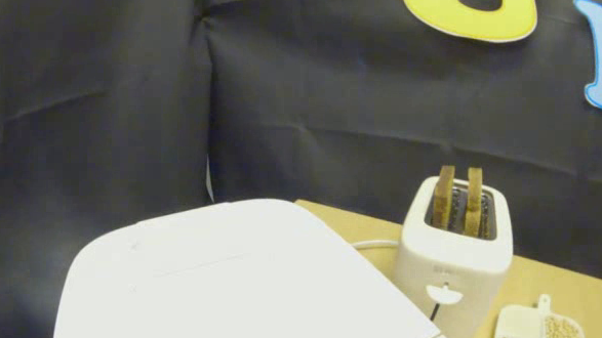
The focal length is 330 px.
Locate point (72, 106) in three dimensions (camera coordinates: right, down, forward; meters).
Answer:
(-0.398, -0.149, 0.476)

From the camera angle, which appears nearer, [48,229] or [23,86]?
[23,86]

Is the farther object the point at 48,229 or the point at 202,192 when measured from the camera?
the point at 202,192

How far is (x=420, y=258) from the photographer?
0.895 feet

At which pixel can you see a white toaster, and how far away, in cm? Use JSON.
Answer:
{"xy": [453, 256], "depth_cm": 26.3}

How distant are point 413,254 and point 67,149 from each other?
1.890 ft

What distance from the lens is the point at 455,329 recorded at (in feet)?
0.907

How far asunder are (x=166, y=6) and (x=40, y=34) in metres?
0.280

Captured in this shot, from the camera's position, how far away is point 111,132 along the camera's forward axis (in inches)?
21.76

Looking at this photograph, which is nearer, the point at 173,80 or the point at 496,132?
the point at 496,132

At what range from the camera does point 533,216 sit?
0.496 metres

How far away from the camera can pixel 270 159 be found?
716mm

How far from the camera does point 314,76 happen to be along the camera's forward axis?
62.0 cm

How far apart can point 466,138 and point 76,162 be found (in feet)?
2.287

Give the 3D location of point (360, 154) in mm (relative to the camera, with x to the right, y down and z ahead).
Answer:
(114, -34, 624)

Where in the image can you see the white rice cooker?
[217,293]

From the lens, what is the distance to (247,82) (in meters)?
0.683

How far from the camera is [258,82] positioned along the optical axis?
67.2cm

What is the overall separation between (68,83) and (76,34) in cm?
11.0
